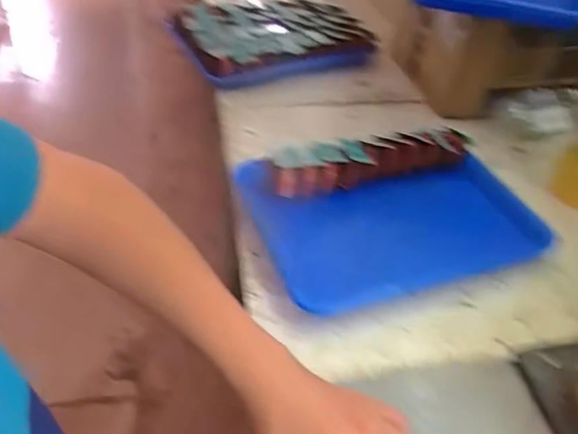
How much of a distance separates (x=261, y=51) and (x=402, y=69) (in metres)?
0.286

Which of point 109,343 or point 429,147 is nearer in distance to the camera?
point 429,147

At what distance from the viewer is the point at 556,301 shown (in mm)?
571

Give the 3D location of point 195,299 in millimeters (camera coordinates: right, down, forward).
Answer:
(-75, 65, 413)

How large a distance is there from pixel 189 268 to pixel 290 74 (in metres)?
0.579

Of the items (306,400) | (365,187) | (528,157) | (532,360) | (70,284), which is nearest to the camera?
(306,400)

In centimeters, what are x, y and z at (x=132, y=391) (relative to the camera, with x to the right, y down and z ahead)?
(-37.4, 41.6, 124.3)

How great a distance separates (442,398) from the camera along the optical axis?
46.9 cm

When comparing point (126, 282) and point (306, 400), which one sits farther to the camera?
point (126, 282)

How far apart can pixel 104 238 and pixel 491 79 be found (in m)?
0.763

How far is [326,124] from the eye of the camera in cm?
79.9

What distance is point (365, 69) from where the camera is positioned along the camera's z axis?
0.914 meters

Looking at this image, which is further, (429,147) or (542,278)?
(429,147)

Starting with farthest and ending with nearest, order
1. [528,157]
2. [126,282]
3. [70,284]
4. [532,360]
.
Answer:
[70,284], [528,157], [532,360], [126,282]

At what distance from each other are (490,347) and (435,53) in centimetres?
58.5

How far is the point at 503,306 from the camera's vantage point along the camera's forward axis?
56.2 cm

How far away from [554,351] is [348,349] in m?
0.195

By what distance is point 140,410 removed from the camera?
1197 millimetres

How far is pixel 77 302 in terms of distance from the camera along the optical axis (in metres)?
1.383

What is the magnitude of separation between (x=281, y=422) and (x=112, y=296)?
1.103 meters

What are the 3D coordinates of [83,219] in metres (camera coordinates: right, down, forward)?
(-0.165, 0.002, 0.417)

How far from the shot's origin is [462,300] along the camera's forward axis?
56.3cm

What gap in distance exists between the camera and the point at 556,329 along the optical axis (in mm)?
550
